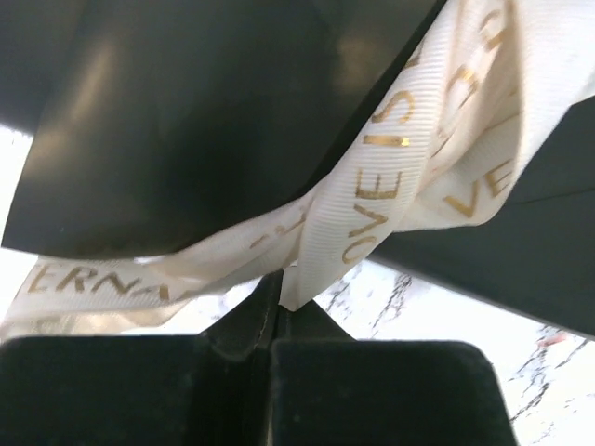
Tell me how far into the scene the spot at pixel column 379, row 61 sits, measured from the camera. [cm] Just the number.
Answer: 7.2
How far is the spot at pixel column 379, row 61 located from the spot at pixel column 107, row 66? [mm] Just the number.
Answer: 54
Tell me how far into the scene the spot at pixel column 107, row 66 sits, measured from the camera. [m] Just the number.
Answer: 0.071
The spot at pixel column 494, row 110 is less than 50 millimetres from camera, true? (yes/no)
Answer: No
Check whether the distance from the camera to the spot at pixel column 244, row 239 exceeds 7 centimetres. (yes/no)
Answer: Yes
